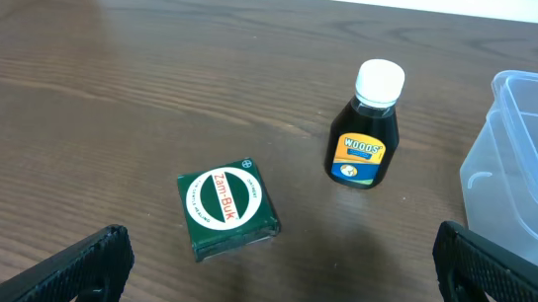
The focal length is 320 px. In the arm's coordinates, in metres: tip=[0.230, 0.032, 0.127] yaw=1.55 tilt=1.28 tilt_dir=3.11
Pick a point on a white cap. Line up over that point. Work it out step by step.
White cap: at (382, 74)
Going straight down, the gripper lands: below the image
Error right in the image ≈ 0.073 m
Error up in the image ≈ 0.136 m
Image right, in the arm's axes = (cos(yaw), sin(yaw)) = (cos(1.55), sin(1.55)) = (0.021, 1.000)
Image up, in the arm's axes = (-sin(yaw), cos(yaw)) = (-1.000, 0.021)
Move = error right * image right + error up * image up = 0.073 * (0.021, 1.000) + 0.136 * (-1.000, 0.021) = (-0.134, 0.076) m
Target = tip + move = (0.230, 0.032) + (-0.134, 0.076) = (0.096, 0.108) m
Distance to move = sqrt((-0.134)^2 + 0.076^2) = 0.154 m
Lined up to begin with (within 0.02 m)? 0.154 >= 0.02, so no
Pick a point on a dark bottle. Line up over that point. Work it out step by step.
Dark bottle: at (364, 128)
Going straight down, the gripper lands: below the image
Error right in the image ≈ 0.068 m
Error up in the image ≈ 0.125 m
Image right, in the arm's axes = (cos(yaw), sin(yaw)) = (cos(1.55), sin(1.55)) = (0.021, 1.000)
Image up, in the arm's axes = (-sin(yaw), cos(yaw)) = (-1.000, 0.021)
Move = error right * image right + error up * image up = 0.068 * (0.021, 1.000) + 0.125 * (-1.000, 0.021) = (-0.124, 0.071) m
Target = tip + move = (0.230, 0.032) + (-0.124, 0.071) = (0.106, 0.103) m
Distance to move = sqrt((-0.124)^2 + 0.071^2) = 0.143 m
Lined up to begin with (within 0.02 m)? 0.143 >= 0.02, so no
